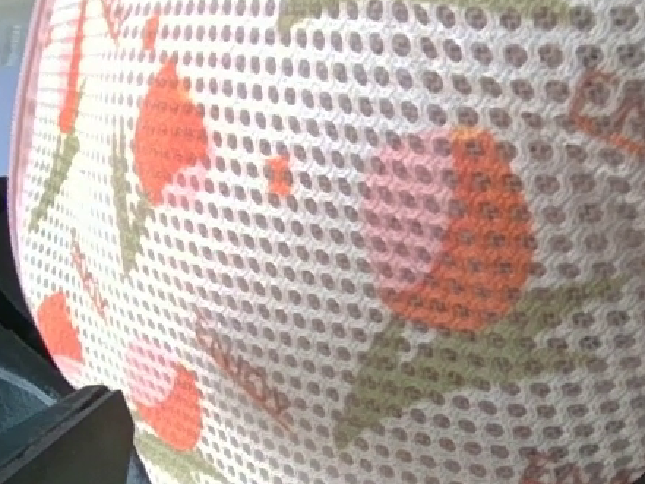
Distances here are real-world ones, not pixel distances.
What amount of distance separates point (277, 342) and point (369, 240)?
0.022 metres

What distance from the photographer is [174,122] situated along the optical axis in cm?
12.5

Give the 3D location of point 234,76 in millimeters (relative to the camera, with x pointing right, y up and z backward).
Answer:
(-10, 19, -113)

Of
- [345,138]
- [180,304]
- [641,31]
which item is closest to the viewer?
[641,31]

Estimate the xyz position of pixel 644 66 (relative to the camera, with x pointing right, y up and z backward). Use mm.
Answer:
(28, 15, -82)

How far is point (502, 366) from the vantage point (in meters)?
0.102

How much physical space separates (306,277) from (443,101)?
0.096 ft

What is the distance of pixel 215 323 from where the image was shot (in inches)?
4.98

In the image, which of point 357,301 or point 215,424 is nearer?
point 357,301

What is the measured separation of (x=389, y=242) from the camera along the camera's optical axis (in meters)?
0.103

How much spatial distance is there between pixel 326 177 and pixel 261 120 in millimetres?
11

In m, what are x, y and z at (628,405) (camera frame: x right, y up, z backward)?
(0.034, -0.018, -0.101)

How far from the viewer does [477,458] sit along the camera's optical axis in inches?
4.31

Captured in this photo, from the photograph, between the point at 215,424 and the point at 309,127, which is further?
the point at 215,424

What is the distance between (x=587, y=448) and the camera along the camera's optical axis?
0.105m

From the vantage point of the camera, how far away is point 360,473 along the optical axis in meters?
0.118

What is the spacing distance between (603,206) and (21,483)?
0.072 m

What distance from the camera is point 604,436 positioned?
0.342ft

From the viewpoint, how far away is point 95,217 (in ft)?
0.478

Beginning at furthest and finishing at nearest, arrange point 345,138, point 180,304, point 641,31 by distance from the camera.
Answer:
point 180,304
point 345,138
point 641,31

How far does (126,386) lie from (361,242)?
62 mm

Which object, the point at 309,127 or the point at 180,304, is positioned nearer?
the point at 309,127

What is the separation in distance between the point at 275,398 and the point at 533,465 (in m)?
0.035
